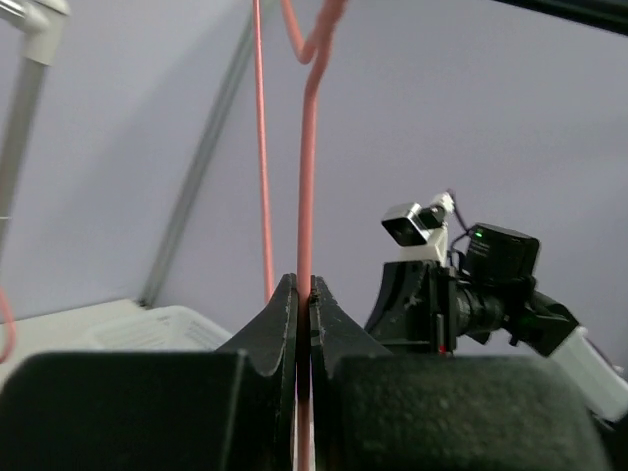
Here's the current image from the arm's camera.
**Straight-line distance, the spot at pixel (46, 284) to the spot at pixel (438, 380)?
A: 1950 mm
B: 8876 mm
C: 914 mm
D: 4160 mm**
C

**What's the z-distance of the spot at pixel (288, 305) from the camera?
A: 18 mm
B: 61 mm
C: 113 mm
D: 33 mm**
C

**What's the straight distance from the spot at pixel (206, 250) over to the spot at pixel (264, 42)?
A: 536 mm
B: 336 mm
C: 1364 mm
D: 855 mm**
A

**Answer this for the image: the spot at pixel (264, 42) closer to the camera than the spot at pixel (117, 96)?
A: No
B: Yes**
A

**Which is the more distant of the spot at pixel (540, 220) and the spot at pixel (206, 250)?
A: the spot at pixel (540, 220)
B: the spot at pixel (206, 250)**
B

